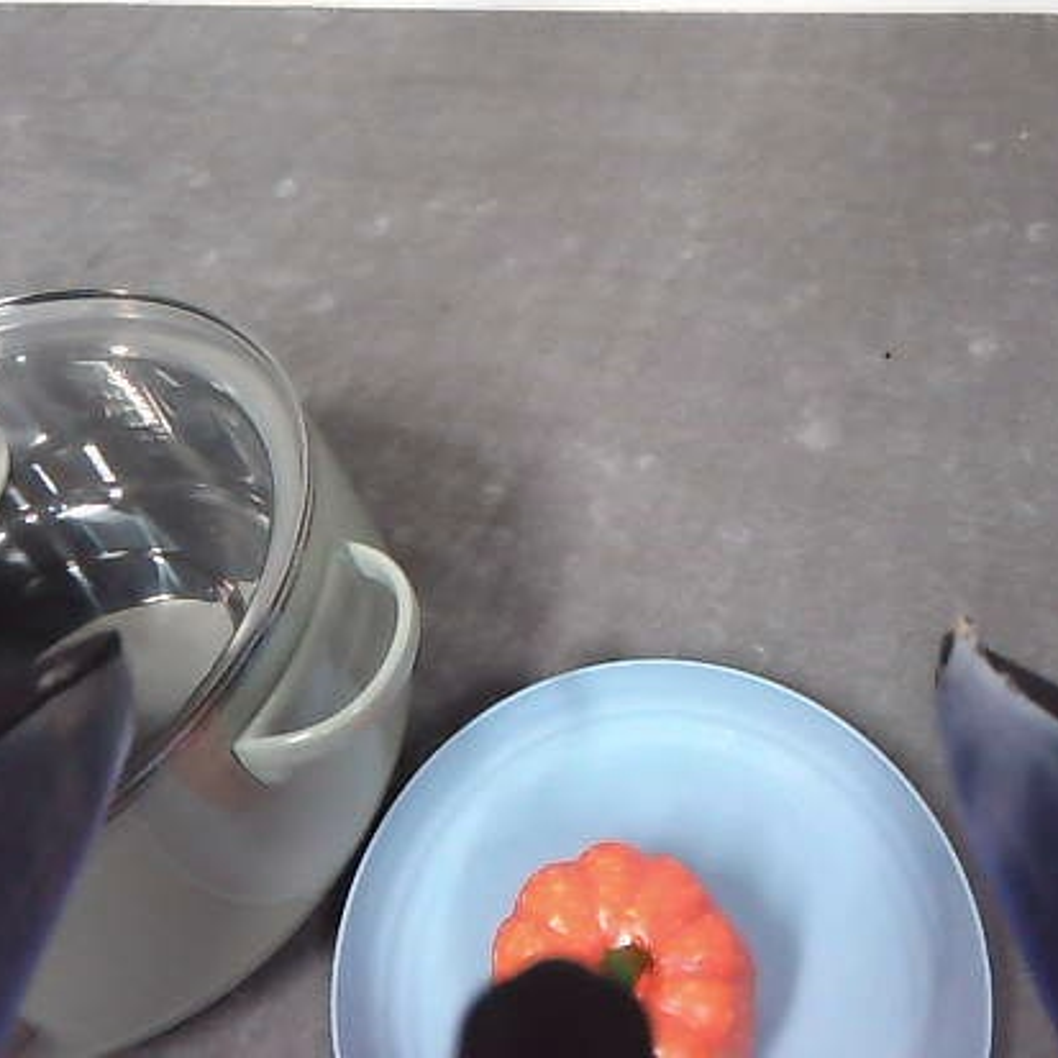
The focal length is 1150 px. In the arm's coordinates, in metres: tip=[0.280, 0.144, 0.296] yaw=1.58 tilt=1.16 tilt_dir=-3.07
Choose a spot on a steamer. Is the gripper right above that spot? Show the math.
Steamer: pixel (211, 803)
Spot straight below the gripper: (621, 1015)
Gap right in the image ≈ -0.113 m
Gap up in the image ≈ 0.078 m
Image right, in the arm's axes = (cos(yaw), sin(yaw)) = (cos(1.58), sin(1.58)) = (-0.009, 1.000)
Image up, in the arm's axes = (-sin(yaw), cos(yaw)) = (-1.000, -0.009)
Move = gap right × image right + gap up × image up = -0.113 × (-0.009, 1.000) + 0.078 × (-1.000, -0.009) = (-0.077, -0.114) m
New position = tip + move = (0.280, 0.144) + (-0.077, -0.114) = (0.203, 0.030) m
Distance to move = √((-0.077)² + (-0.114)²) = 0.138 m
Lined up (within 0.02 m)? 0.138 ≥ 0.02, so no
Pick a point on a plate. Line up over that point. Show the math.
Plate: pixel (828, 854)
Spot straight below the gripper: (621, 1015)
Gap right in the image ≈ 0.060 m
Gap up in the image ≈ 0.098 m
Image right, in the arm's axes = (cos(yaw), sin(yaw)) = (cos(1.58), sin(1.58)) = (-0.009, 1.000)
Image up, in the arm's axes = (-sin(yaw), cos(yaw)) = (-1.000, -0.009)
Move = gap right × image right + gap up × image up = 0.060 × (-0.009, 1.000) + 0.098 × (-1.000, -0.009) = (-0.099, 0.059) m
New position = tip + move = (0.280, 0.144) + (-0.099, 0.059) = (0.181, 0.203) m
Distance to move = √((-0.099)² + 0.059²) = 0.115 m
Lined up before moving (within 0.02 m)? 0.115 ≥ 0.02, so no
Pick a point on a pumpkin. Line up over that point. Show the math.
Pumpkin: pixel (626, 951)
Spot straight below the gripper: (621, 1015)
Gap right in the image ≈ -0.006 m
Gap up in the image ≈ 0.051 m
Image right, in the arm's axes = (cos(yaw), sin(yaw)) = (cos(1.58), sin(1.58)) = (-0.009, 1.000)
Image up, in the arm's axes = (-sin(yaw), cos(yaw)) = (-1.000, -0.009)
Move = gap right × image right + gap up × image up = -0.006 × (-0.009, 1.000) + 0.051 × (-1.000, -0.009) = (-0.051, -0.006) m
New position = tip + move = (0.280, 0.144) + (-0.051, -0.006) = (0.229, 0.138) m
Distance to move = √((-0.051)² + (-0.006)²) = 0.051 m
Lined up before moving (within 0.02 m)? 0.051 ≥ 0.02, so no
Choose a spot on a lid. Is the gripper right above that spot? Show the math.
Lid: pixel (108, 472)
Spot straight below the gripper: (621, 1015)
Gap right in the image ≈ -0.196 m
Gap up in the image ≈ 0.235 m
Image right, in the arm's axes = (cos(yaw), sin(yaw)) = (cos(1.58), sin(1.58)) = (-0.009, 1.000)
Image up, in the arm's axes = (-sin(yaw), cos(yaw)) = (-1.000, -0.009)
Move = gap right × image right + gap up × image up = -0.196 × (-0.009, 1.000) + 0.235 × (-1.000, -0.009) = (-0.233, -0.198) m
New position = tip + move = (0.280, 0.144) + (-0.233, -0.198) = (0.047, -0.054) m
Distance to move = √((-0.233)² + (-0.198)²) = 0.306 m
Lined up (within 0.02 m)? 0.306 ≥ 0.02, so no
